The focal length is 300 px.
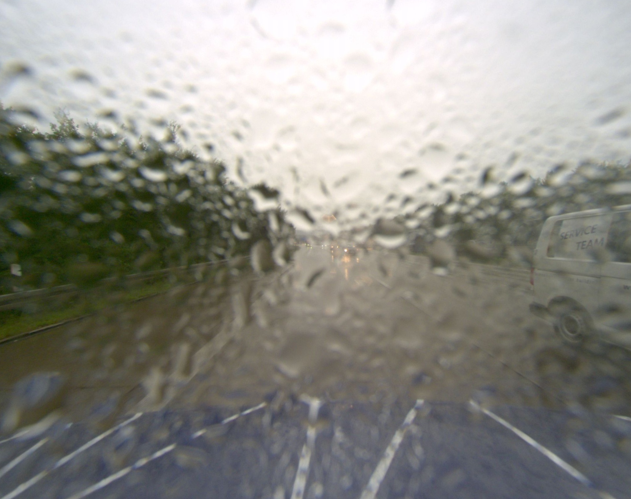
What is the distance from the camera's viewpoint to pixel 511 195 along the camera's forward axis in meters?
57.2

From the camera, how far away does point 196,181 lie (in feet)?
74.1

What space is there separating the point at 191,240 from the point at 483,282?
20851 mm

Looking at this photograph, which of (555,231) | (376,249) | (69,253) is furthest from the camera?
(376,249)

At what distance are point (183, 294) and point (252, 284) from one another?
2690mm

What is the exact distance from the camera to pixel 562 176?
5007 cm

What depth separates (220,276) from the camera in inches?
623

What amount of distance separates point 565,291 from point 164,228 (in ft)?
66.7

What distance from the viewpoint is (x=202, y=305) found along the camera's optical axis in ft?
28.3

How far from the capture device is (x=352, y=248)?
128 ft

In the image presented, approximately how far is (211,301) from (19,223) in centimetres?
691

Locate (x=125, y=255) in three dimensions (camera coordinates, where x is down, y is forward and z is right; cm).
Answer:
(29, 1421, -892)

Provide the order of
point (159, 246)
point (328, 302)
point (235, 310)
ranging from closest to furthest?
1. point (235, 310)
2. point (328, 302)
3. point (159, 246)

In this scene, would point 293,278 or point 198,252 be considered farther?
point 198,252

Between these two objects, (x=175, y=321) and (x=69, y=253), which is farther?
(x=69, y=253)

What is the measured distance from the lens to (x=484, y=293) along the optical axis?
6031 mm

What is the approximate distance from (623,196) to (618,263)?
48.0m

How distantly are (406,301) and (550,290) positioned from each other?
4310 millimetres

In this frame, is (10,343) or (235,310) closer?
(10,343)

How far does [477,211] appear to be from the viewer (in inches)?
2833

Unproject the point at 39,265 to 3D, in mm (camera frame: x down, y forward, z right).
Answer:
(540, 10051, -9162)

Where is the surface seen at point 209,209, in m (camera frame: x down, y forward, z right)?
(-3.57, 26.83, -9.48)

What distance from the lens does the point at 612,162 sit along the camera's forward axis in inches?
1626
